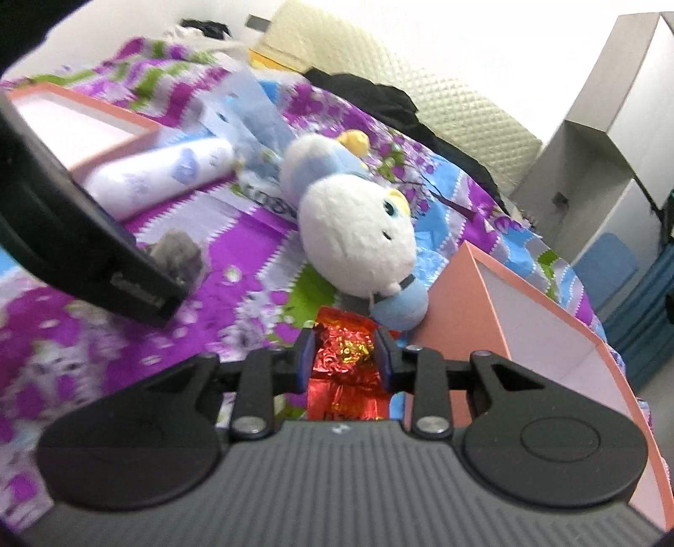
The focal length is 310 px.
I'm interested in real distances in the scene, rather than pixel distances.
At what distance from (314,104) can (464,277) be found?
1.437 feet

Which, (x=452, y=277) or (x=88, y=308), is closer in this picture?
(x=88, y=308)

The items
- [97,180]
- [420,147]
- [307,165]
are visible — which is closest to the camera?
[97,180]

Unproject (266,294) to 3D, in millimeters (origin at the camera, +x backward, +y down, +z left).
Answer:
(-285, 32, 71)

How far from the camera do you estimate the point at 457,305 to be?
27.0cm

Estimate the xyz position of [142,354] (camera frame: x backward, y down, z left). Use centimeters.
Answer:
(-16.2, 6.0, 12.6)

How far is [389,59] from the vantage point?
1536 millimetres

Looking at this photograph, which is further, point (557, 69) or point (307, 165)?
point (557, 69)

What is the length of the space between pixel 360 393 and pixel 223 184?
13.88 inches

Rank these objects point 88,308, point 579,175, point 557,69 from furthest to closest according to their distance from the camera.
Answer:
point 579,175, point 557,69, point 88,308

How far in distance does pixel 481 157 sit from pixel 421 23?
0.925 metres

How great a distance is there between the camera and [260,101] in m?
0.424

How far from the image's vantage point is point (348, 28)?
146.4cm

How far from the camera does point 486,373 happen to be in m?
0.076

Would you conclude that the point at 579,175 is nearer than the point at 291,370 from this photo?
No

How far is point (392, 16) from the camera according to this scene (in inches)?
56.74

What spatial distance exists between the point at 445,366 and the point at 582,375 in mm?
463

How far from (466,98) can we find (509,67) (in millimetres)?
405

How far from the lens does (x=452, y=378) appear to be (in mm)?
88

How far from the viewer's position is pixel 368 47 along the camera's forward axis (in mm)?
1509

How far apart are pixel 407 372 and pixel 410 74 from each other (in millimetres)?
1882

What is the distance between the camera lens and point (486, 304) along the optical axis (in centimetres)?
22.4

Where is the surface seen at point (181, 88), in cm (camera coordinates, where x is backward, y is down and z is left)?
(-48.3, -33.5, 31.3)
